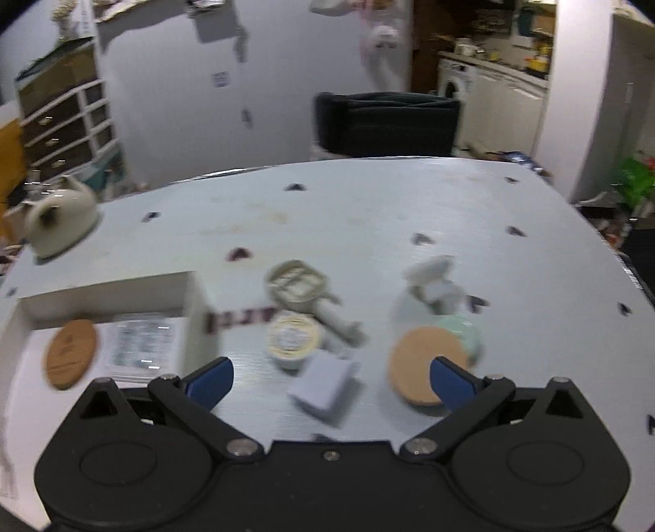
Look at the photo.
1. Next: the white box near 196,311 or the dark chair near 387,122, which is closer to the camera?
the white box
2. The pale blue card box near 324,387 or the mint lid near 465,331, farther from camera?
the mint lid
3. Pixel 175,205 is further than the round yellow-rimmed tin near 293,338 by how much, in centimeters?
20.1 centimeters
